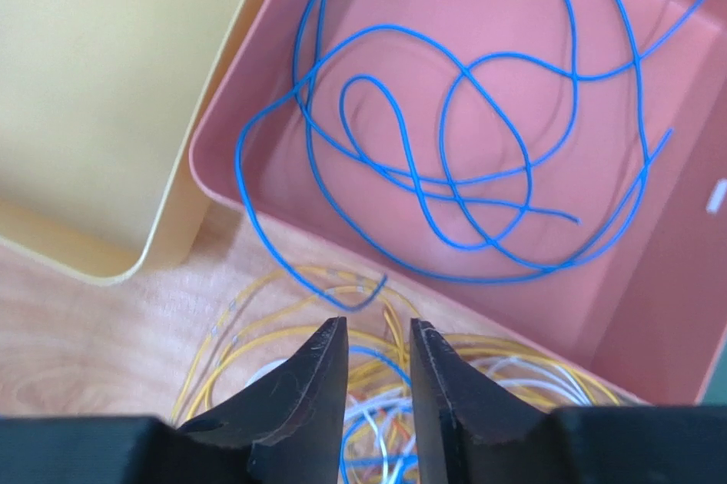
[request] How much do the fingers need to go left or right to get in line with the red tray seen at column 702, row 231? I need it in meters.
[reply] 0.136 meters to the right
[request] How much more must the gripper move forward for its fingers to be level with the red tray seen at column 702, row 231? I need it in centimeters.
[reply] about 6.4 centimeters
